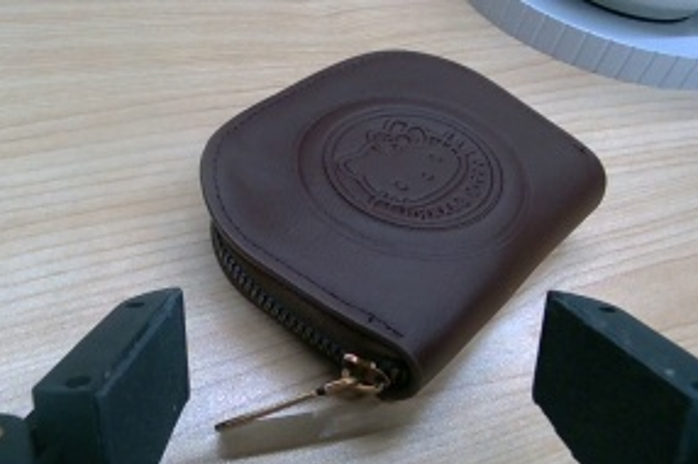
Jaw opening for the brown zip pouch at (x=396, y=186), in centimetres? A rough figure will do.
9 cm

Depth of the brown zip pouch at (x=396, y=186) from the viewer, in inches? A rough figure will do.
5 in

